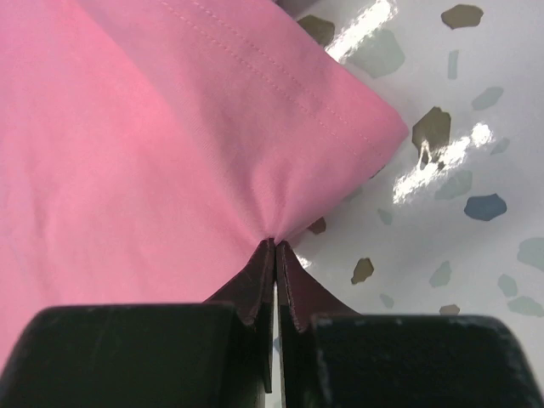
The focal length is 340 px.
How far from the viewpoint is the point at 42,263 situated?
0.672 feet

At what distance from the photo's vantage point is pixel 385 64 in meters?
0.134

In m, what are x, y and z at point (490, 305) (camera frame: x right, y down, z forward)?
(0.097, 0.044, 0.151)

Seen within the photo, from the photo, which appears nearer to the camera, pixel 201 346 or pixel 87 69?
pixel 201 346

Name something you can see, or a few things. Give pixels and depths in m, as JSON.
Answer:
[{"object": "cloth", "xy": [170, 144], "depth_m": 0.164}]

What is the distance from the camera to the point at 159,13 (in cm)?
14.5

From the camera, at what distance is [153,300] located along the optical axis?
192 mm

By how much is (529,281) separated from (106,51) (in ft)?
0.727

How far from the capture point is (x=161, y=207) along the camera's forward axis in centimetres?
17.5

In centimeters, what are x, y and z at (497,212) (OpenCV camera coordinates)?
(9.2, 0.2, 14.0)

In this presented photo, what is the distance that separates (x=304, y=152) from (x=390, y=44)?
55 mm

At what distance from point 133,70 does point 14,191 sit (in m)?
0.110

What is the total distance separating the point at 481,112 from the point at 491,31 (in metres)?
0.029

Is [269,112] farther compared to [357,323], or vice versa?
[269,112]

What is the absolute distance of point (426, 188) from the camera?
0.472 ft

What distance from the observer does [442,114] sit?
0.441ft

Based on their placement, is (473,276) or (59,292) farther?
(59,292)

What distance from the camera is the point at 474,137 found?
0.134 meters
